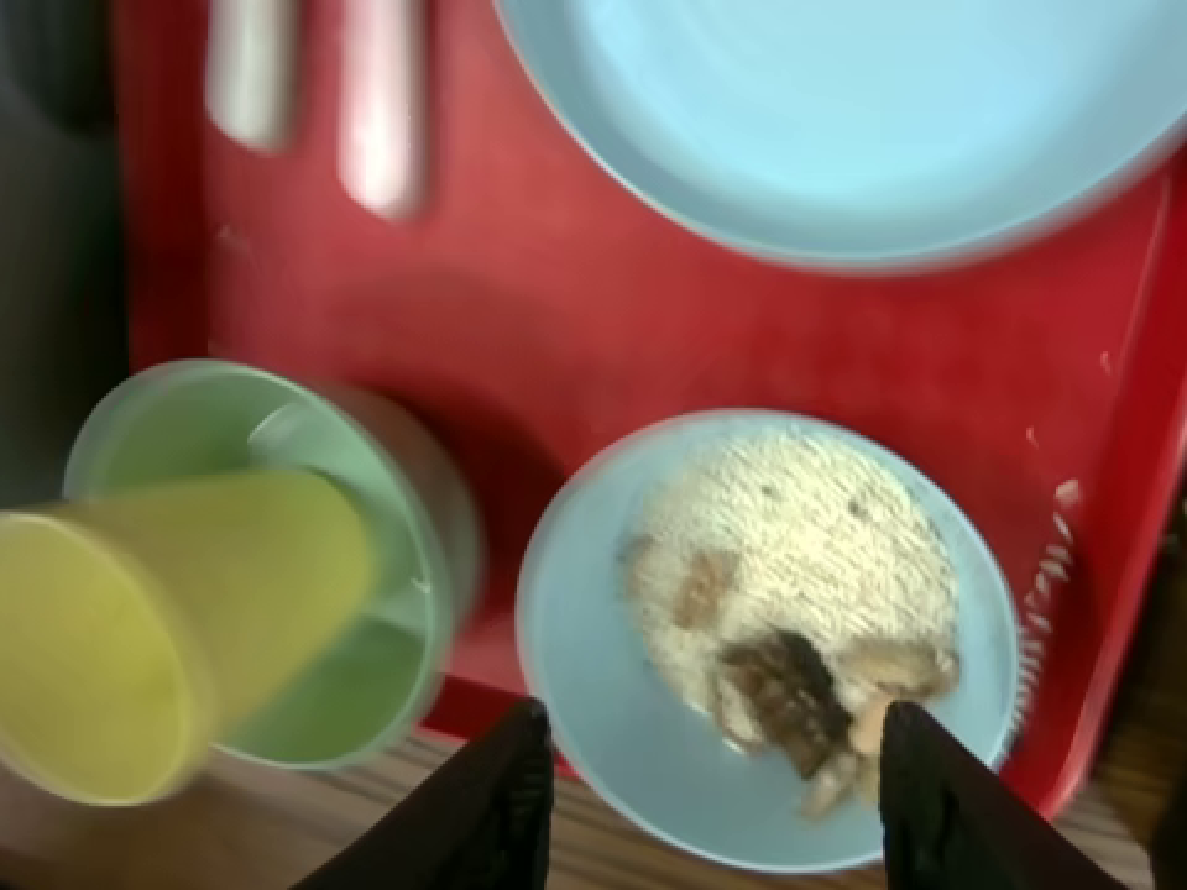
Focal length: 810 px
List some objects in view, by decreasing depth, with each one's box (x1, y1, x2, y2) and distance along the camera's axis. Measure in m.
- green cup: [64, 361, 485, 769], 0.243 m
- white utensil handle: [205, 0, 299, 151], 0.229 m
- white utensil handle: [339, 0, 425, 218], 0.224 m
- light blue bowl: [517, 410, 1019, 873], 0.221 m

